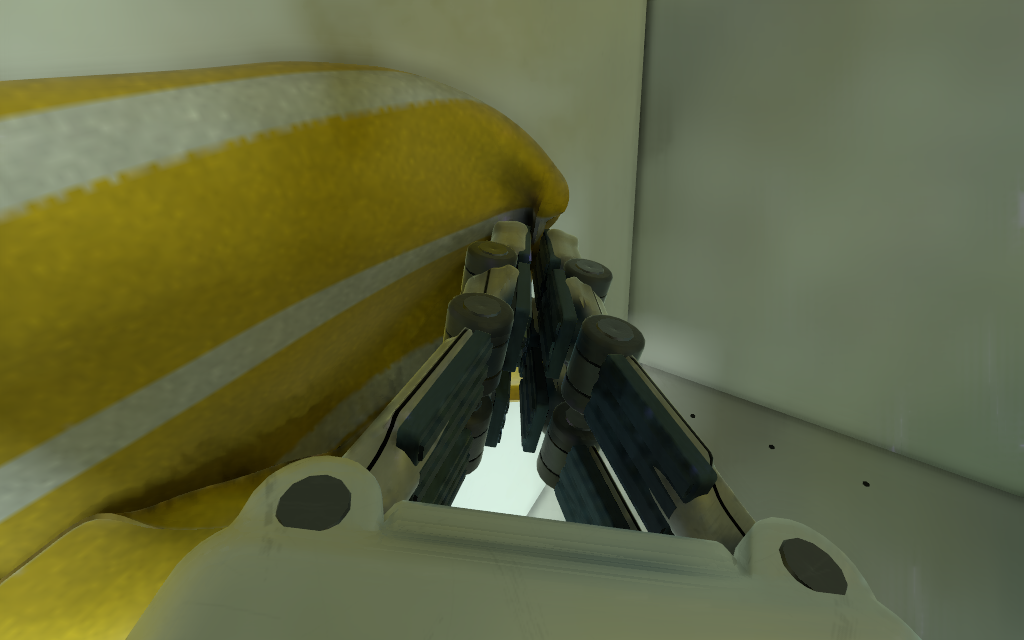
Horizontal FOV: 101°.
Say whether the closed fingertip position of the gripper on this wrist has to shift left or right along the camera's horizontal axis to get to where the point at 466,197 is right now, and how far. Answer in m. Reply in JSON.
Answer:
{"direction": "left", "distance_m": 0.018}

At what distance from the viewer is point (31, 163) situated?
2.59 inches

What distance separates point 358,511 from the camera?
0.05 m

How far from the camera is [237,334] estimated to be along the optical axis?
0.328 ft

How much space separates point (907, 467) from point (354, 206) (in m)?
0.43

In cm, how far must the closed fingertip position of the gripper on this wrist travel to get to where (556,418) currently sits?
4.9

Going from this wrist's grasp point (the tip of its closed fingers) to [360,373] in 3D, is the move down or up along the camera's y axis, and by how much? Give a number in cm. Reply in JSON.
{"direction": "down", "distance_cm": 2.3}

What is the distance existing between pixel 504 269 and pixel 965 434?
380mm

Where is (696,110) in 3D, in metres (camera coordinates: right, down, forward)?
(0.117, -0.133, 0.271)

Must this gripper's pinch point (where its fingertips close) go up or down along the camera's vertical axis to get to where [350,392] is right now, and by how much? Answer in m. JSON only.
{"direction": "down", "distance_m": 0.029}

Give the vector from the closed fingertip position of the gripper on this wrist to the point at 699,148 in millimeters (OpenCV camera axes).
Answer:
(121, -110, 135)

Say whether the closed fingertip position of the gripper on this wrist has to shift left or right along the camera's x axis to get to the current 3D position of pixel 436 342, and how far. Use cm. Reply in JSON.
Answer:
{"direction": "left", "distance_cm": 3.1}

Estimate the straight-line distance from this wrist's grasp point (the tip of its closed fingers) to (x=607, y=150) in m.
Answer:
0.16

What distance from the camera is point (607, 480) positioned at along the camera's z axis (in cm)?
9.7

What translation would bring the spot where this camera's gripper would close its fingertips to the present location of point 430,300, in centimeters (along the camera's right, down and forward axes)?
(-3.4, -0.3, 0.8)

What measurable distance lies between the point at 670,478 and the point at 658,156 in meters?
0.28

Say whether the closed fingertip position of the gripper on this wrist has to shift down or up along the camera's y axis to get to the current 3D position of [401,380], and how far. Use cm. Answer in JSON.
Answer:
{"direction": "down", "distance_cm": 2.6}

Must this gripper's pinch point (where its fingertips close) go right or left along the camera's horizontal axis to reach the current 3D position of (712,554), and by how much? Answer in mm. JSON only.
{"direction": "right", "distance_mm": 23}

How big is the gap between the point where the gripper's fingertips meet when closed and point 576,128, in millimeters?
127

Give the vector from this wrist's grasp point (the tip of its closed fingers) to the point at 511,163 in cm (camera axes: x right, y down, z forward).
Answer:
(-0.4, -4.5, -1.4)
